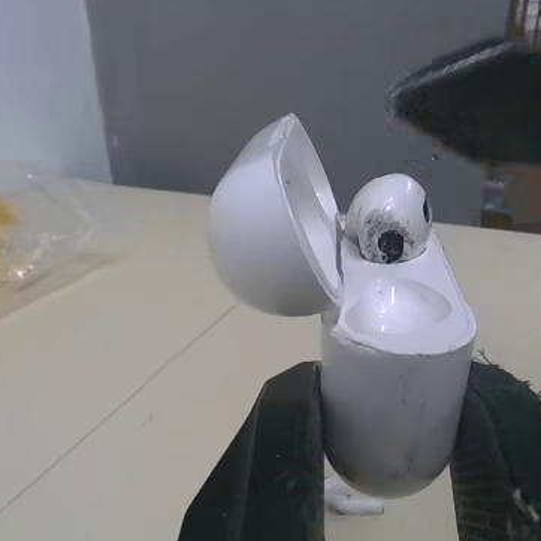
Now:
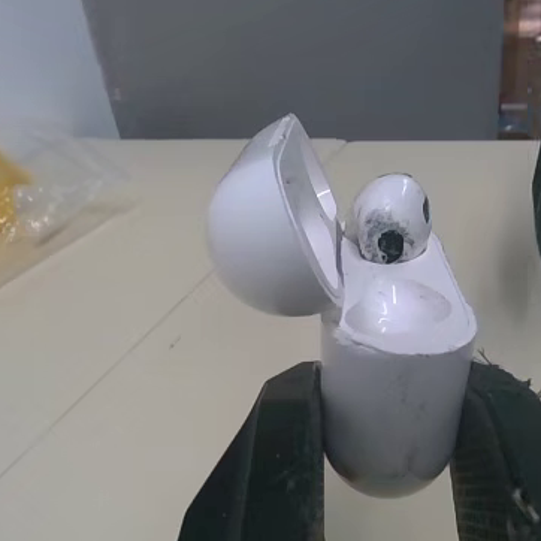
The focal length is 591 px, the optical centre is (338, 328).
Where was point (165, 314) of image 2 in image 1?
[144, 377]
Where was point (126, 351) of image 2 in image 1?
[100, 415]
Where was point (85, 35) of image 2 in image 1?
[90, 83]
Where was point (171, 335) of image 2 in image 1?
[149, 401]
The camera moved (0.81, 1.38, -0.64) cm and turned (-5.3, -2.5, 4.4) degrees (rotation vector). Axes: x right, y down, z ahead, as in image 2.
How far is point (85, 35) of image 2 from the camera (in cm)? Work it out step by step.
Match in image 1: (90, 83)
Lens distortion: too large to triangulate
Depth by eye ≈ 78.6 cm
